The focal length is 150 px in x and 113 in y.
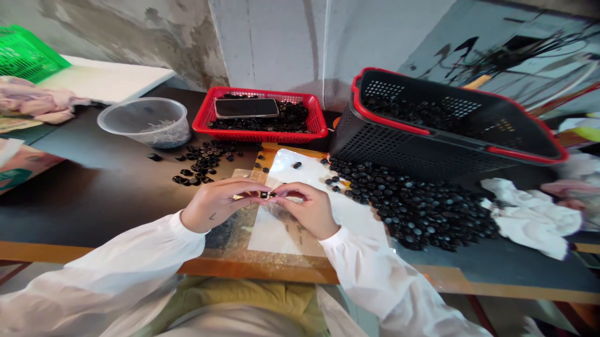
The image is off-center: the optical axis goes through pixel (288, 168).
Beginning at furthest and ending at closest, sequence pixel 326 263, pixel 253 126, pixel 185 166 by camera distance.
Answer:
pixel 253 126
pixel 185 166
pixel 326 263

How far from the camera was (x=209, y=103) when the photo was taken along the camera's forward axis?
1.218ft

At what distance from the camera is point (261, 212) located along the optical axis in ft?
0.96

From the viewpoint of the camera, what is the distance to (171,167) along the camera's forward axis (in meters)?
0.33

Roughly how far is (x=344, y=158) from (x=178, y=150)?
0.41 meters

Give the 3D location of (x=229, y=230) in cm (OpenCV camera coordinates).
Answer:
(-10.8, 15.2, 27.1)

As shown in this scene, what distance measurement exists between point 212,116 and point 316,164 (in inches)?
12.46

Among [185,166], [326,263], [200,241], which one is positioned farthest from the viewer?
[185,166]

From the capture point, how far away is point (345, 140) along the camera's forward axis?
323mm

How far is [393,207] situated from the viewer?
0.32 metres

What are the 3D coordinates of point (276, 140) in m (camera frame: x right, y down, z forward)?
(-0.033, -0.094, 0.385)

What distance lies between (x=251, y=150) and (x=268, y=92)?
244mm

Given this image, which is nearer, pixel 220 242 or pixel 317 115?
pixel 220 242

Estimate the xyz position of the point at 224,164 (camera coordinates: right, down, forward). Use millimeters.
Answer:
(-156, -9, 356)

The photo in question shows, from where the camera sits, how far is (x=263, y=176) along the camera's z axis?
34.1 cm

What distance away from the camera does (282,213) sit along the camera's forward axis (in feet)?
0.97

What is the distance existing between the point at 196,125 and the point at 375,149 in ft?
1.26

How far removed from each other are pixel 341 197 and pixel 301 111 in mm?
353

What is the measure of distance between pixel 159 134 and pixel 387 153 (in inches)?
19.85

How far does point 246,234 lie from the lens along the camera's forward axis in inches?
10.64

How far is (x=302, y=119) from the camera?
459 mm

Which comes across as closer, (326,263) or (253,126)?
(326,263)

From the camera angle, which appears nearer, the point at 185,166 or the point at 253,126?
the point at 185,166
